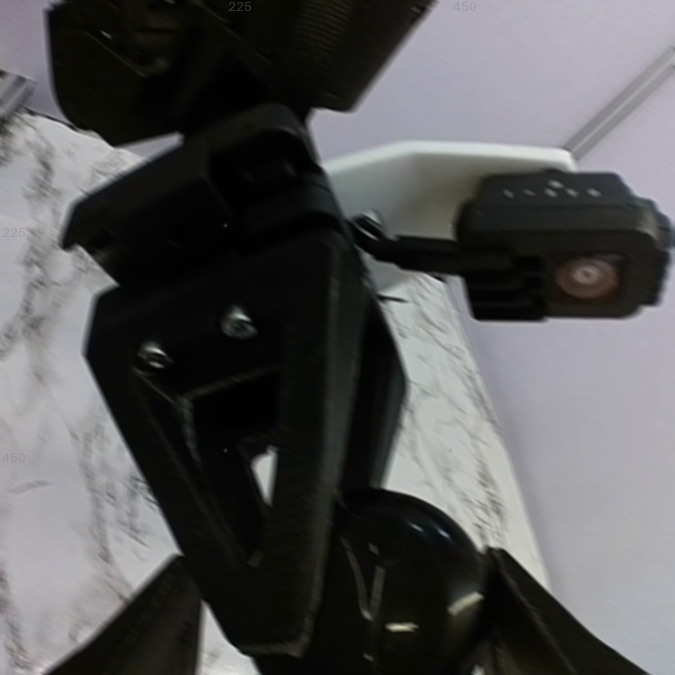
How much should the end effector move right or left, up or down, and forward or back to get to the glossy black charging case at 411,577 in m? right by 0.012, up by 0.014, back by 0.010
